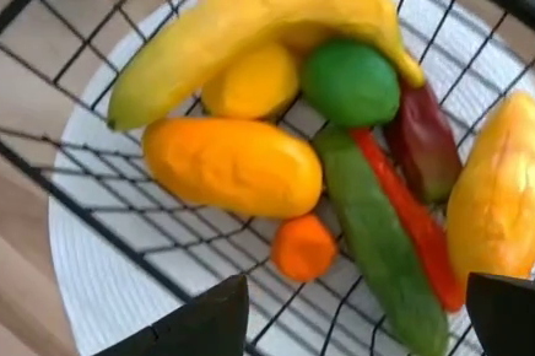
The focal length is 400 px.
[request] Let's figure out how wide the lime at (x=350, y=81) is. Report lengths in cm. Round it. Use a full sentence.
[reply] To fit around the lime at (x=350, y=81), the fingers should spread 6 centimetres.
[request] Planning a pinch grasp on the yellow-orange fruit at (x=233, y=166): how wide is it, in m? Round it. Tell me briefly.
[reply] For the yellow-orange fruit at (x=233, y=166), the width is 0.05 metres.
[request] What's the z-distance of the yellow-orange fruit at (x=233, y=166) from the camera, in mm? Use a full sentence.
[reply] From the viewpoint of this photo, the yellow-orange fruit at (x=233, y=166) is 229 millimetres away.
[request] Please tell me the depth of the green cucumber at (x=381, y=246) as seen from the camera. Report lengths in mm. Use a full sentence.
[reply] Along the camera's viewing axis, the green cucumber at (x=381, y=246) is 242 millimetres out.
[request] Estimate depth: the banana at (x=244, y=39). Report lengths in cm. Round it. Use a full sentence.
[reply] The camera sees the banana at (x=244, y=39) at a depth of 22 centimetres.
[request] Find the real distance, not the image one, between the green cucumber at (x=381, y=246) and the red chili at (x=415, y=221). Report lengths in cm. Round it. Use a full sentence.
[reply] A straight line from the green cucumber at (x=381, y=246) to the red chili at (x=415, y=221) would be 3 centimetres long.
